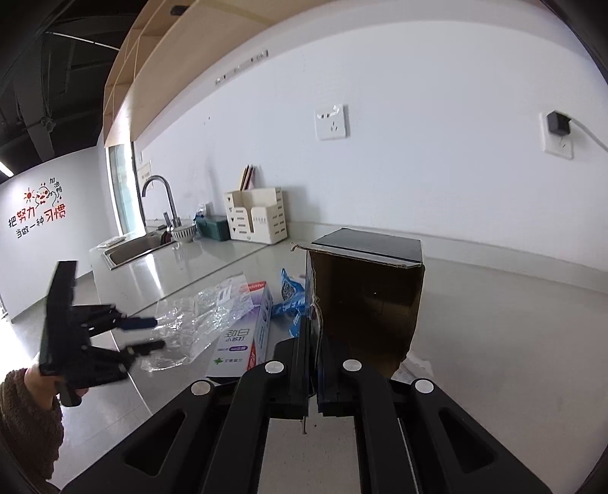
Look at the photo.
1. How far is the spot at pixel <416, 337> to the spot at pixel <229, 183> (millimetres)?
approximately 834 mm
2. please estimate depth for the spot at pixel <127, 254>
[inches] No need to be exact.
approximately 43 in
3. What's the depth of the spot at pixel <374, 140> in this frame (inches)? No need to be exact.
approximately 19 in
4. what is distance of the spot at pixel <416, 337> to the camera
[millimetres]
approximately 280 mm
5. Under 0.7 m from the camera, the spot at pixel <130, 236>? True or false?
false
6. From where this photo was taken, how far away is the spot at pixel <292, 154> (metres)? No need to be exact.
approximately 0.64 m
